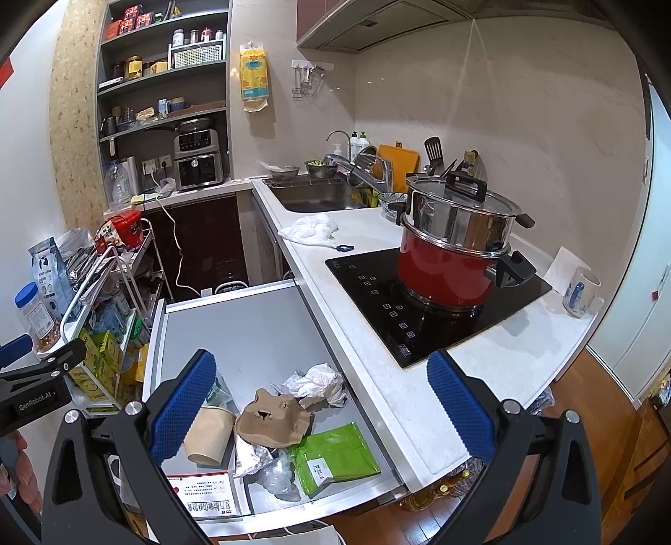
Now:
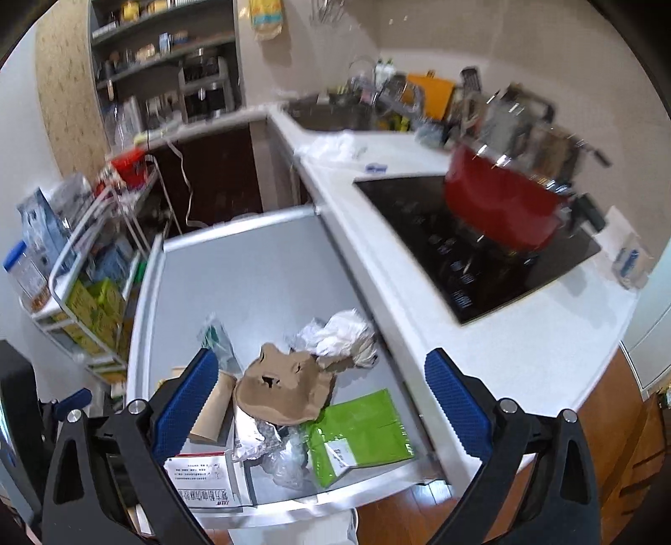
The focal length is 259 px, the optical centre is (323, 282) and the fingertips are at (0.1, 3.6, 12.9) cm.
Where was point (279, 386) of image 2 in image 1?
[270, 418]
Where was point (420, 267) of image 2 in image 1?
[372, 329]
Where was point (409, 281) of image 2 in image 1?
[364, 340]
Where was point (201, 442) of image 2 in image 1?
[207, 466]
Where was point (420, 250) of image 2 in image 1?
[372, 316]
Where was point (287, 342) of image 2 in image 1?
[275, 389]
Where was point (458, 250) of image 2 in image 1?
[405, 313]
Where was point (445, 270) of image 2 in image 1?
[391, 330]
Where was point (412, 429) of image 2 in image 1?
[377, 452]
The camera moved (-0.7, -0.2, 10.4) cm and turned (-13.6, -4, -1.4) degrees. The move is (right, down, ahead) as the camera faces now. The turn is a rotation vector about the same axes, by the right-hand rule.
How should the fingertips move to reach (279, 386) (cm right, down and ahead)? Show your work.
In image 1: (270, 418)
Lens distortion: too large to triangulate
Depth by eye ~ 24.6 cm
Right of the camera ~ -4.5 cm
Down from the camera ~ 10.5 cm
Offset = (right, down, depth) - fingertips = (-4.5, 10.5, 24.6) - (0.1, 3.6, 12.9) = (-4.6, 6.9, 11.7) cm
If I closed now, would that point be between the fingertips? no
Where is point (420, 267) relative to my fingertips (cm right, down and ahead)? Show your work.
In image 1: (372, 329)
Lens distortion: too large to triangulate
Depth by eye ~ 27.3 cm
Right of the camera ~ 10.8 cm
Down from the camera ~ -1.6 cm
Offset = (right, down, depth) - fingertips = (10.8, -1.6, 27.3) - (0.1, 3.6, 12.9) = (10.7, -5.2, 14.4) cm
If I closed now, would that point be between the fingertips? no
